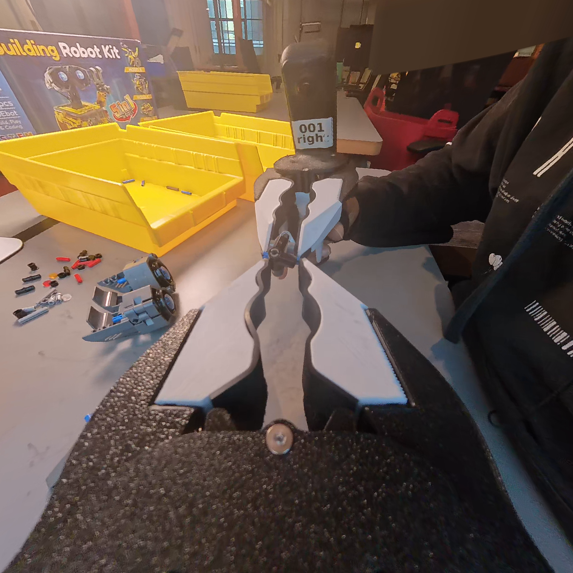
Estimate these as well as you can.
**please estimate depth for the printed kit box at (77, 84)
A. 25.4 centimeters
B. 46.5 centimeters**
B. 46.5 centimeters

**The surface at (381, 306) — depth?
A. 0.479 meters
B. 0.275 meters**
B. 0.275 meters

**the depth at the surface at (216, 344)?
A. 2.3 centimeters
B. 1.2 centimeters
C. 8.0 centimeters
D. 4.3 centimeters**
C. 8.0 centimeters

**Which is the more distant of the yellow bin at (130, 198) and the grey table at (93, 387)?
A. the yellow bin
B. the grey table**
A. the yellow bin

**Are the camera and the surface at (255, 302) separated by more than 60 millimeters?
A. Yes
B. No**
A. Yes

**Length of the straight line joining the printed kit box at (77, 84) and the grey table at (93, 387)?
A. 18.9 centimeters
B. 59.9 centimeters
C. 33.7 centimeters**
B. 59.9 centimeters

